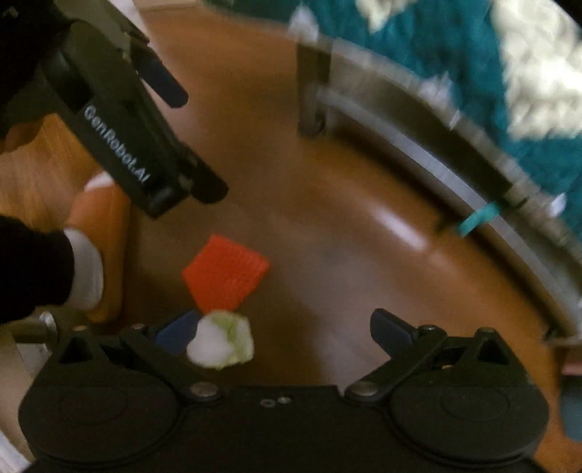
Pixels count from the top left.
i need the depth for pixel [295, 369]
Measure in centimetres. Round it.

approx. 33 centimetres

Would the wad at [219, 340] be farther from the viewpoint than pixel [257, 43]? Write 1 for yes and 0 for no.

0

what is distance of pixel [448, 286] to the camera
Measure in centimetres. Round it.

approx. 34 centimetres

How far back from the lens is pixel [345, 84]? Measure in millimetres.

approx. 296 millimetres

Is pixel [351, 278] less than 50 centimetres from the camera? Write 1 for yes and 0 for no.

1

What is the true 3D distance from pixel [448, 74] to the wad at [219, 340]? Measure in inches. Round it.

approx. 15 inches

